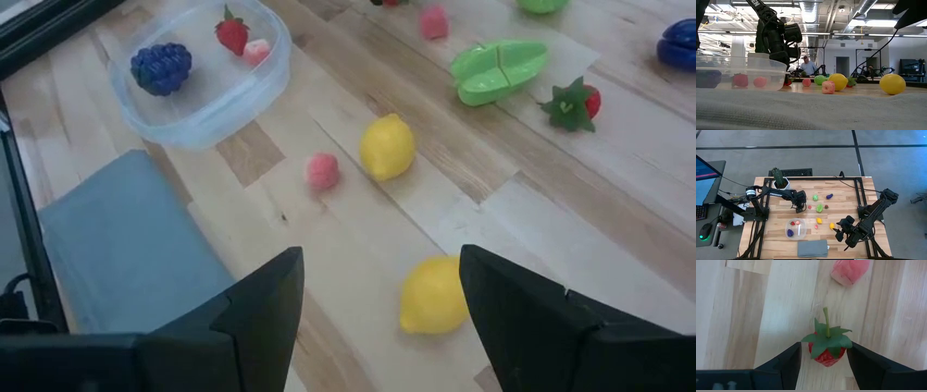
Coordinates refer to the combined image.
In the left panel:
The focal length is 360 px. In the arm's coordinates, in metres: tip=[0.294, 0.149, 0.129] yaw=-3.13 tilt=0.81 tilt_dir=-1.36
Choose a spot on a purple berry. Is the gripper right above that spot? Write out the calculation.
Purple berry: at (161, 65)
Spot straight below the gripper: (406, 308)
Gap right in the image ≈ -0.228 m
Gap up in the image ≈ 0.237 m
Image right, in the arm's axes = (cos(yaw), sin(yaw)) = (cos(-3.13), sin(-3.13)) = (-1.000, -0.012)
Image up, in the arm's axes = (-sin(yaw), cos(yaw)) = (0.012, -1.000)
Move = gap right * image right + gap up * image up = -0.228 * (-1.000, -0.012) + 0.237 * (0.012, -1.000) = (0.231, -0.234) m
New position = tip + move = (0.294, 0.149) + (0.231, -0.234) = (0.525, -0.085) m
Length of the move = sqrt(0.231^2 + (-0.234)^2) = 0.329 m
Lined up (within 0.02 m)? 0.329 >= 0.02, so no
